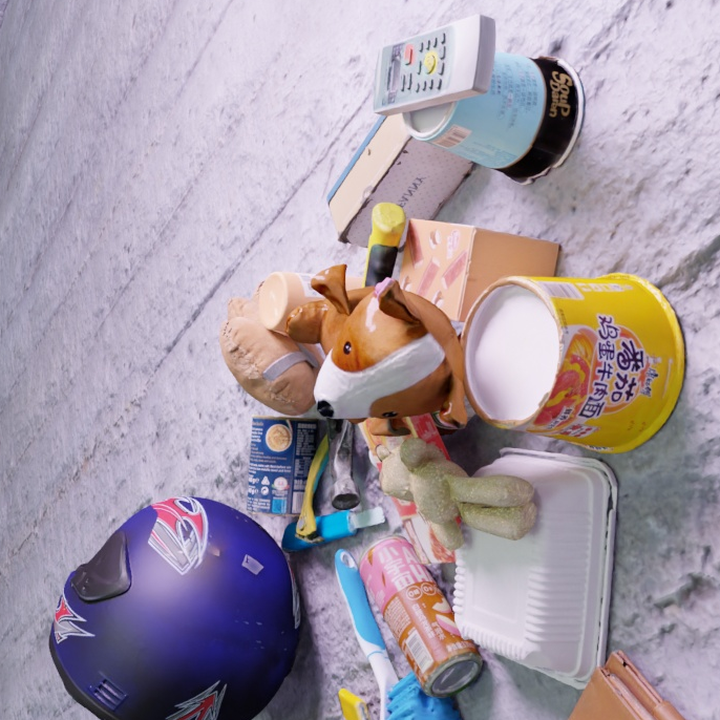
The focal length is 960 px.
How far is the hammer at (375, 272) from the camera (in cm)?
91.4
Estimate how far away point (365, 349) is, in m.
0.669
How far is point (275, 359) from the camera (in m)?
1.024
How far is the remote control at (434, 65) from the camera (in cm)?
74.4
